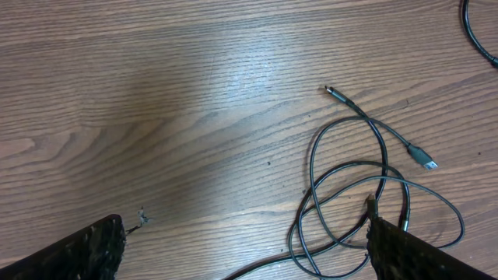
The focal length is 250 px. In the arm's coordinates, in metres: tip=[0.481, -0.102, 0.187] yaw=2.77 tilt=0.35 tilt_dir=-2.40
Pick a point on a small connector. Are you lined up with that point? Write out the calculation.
Small connector: pixel (417, 152)
Where the gripper would land: (221, 146)
Offset right in the picture ~ 0.243 m
Offset up in the picture ~ -0.010 m
Picture right, in the arm's axes = (cos(yaw), sin(yaw)) = (cos(2.77), sin(2.77)) = (-0.932, 0.363)
Picture up, in the arm's axes = (-sin(yaw), cos(yaw)) = (-0.363, -0.932)
Move = offset right * picture right + offset up * picture up = 0.243 * (-0.932, 0.363) + (-0.010) * (-0.363, -0.932) = (-0.223, 0.098) m
Target = tip + move = (0.481, -0.102) + (-0.223, 0.098) = (0.258, -0.004) m
Length of the move = sqrt((-0.223)**2 + 0.098**2) = 0.244 m
Lined up (within 0.02 m)? 0.244 >= 0.02, so no
